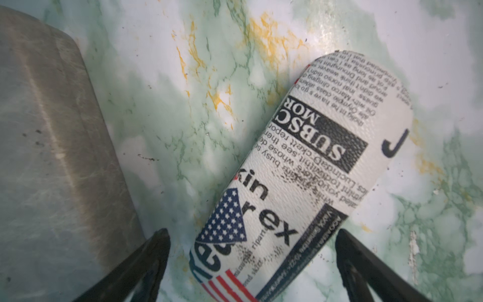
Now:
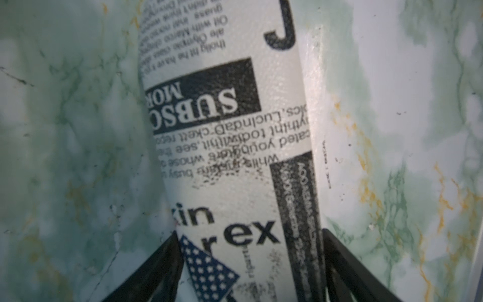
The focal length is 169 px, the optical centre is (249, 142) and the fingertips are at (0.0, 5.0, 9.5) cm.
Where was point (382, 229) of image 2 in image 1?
[448, 191]
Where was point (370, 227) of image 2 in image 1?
[435, 192]
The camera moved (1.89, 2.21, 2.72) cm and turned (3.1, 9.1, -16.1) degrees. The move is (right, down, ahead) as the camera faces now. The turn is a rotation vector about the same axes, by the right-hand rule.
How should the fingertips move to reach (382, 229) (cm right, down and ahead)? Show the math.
In image 1: (448, 191)
Lens distortion: small
Without the rotation = (448, 191) rotated by (-3.1, -9.1, 16.1) degrees = (379, 237)
Disparity in y = 237 - 229 = 8 px, too small to triangulate
Depth ≈ 11.2 cm
Right of the camera ≈ 8.8 cm
Down from the camera ≈ 5.5 cm
Offset = (right, down, depth) - fingertips = (8.8, 5.5, 11.2) - (0.0, 5.0, 9.5) = (8.8, 0.5, 1.7) cm
Is that point where the fingertips would close? no
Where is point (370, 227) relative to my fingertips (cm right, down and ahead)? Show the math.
In image 1: (435, 192)
Lens distortion: small
Without the rotation = (435, 192) rotated by (-3.1, -9.1, 16.1) degrees = (369, 235)
Disparity in y = 235 - 227 = 8 px, too small to triangulate
Depth ≈ 11.0 cm
Right of the camera ≈ 7.9 cm
Down from the camera ≈ 5.2 cm
Offset = (right, down, depth) - fingertips = (7.9, 5.2, 11.0) - (0.0, 5.0, 9.5) = (7.9, 0.2, 1.5) cm
Is that point where the fingertips would close? no
